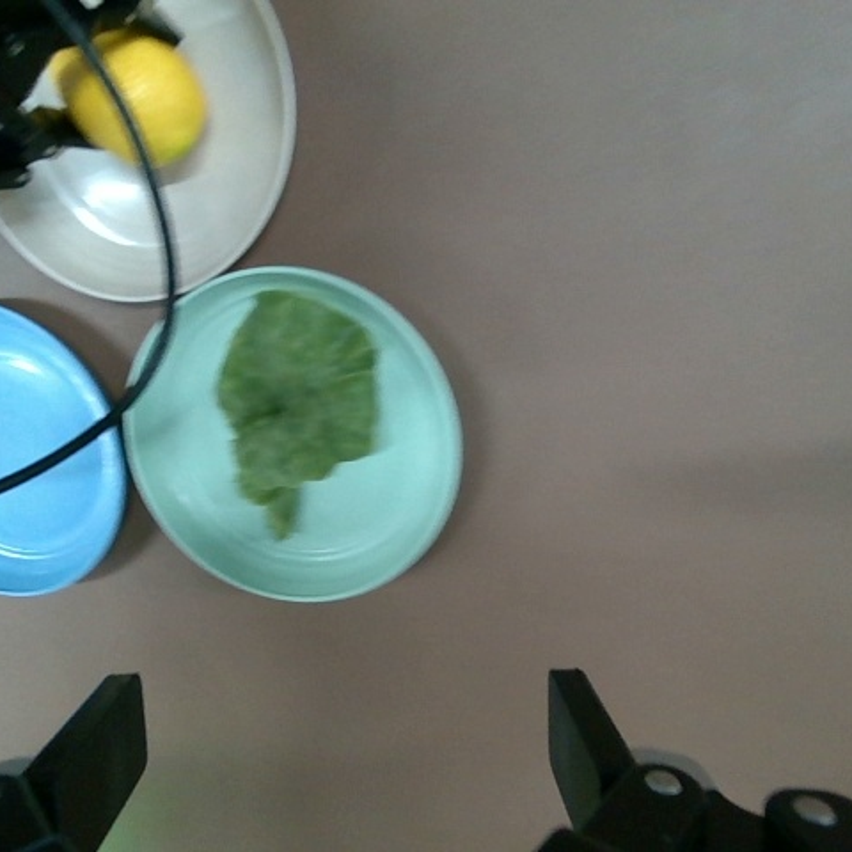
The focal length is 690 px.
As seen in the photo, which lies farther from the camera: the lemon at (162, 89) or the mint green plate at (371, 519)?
The mint green plate

